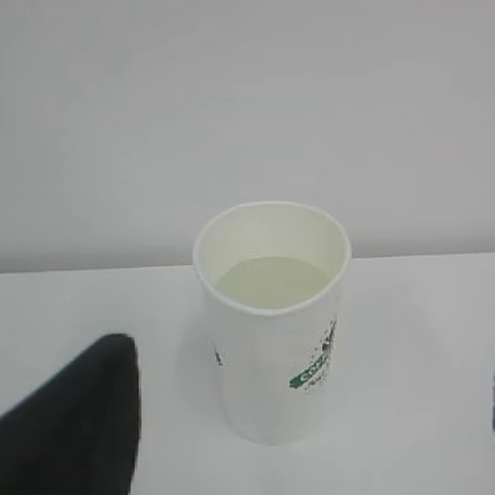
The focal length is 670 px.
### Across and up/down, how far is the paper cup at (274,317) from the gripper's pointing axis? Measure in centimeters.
1.7 centimeters left, 8.1 centimeters down

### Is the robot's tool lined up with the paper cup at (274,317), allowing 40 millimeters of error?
Nope

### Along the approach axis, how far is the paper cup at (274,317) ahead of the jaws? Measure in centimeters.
16.0 centimeters

